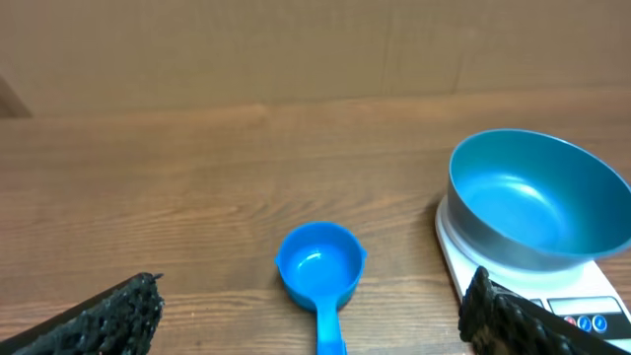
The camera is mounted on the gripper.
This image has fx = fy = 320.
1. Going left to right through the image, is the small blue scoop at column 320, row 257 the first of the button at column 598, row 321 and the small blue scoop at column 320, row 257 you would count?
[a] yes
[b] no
[a] yes
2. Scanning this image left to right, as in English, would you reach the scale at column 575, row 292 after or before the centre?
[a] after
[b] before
[a] after
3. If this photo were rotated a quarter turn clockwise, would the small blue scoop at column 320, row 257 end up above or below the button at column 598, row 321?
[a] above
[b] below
[a] above
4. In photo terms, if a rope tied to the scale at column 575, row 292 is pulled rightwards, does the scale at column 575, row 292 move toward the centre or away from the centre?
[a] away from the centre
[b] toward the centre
[a] away from the centre
